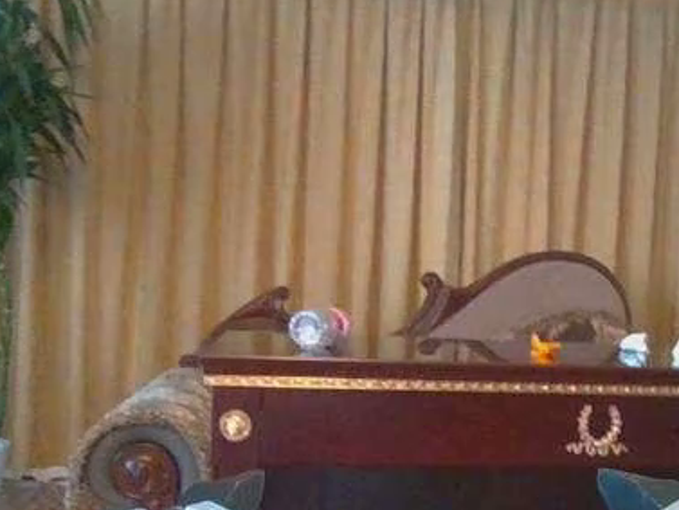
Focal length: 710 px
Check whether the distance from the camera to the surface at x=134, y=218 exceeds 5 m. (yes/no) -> No
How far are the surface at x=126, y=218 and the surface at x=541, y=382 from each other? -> 2.41 m
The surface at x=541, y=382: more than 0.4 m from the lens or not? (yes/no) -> Yes
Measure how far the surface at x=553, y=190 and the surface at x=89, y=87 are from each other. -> 2.07 m
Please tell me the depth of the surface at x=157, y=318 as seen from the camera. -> 3.08 m
